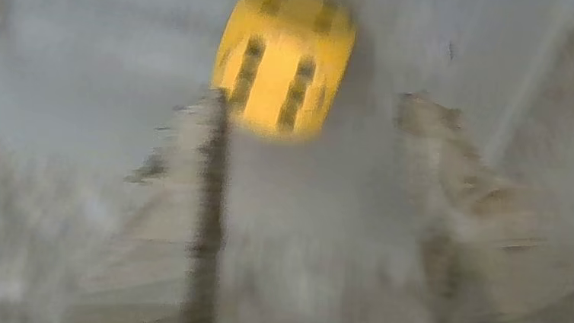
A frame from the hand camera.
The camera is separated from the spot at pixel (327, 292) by 33.8 cm.
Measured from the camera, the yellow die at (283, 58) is 19.5 cm away.
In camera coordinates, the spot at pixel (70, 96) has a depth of 29.5 cm.
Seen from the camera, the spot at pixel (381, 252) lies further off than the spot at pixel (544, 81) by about 7.8 cm.
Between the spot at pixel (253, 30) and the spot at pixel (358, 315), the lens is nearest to the spot at pixel (253, 30).
